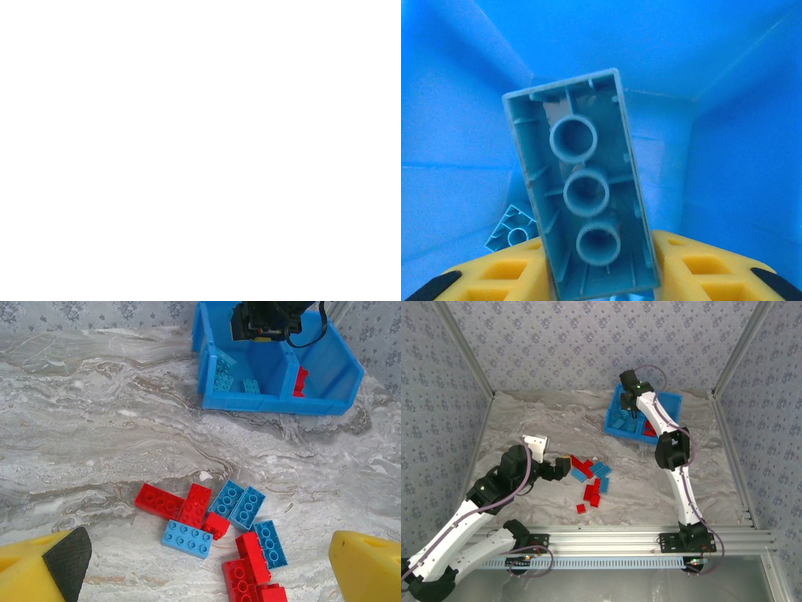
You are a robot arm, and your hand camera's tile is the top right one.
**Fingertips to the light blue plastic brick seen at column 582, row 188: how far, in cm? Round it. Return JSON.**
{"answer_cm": 3}

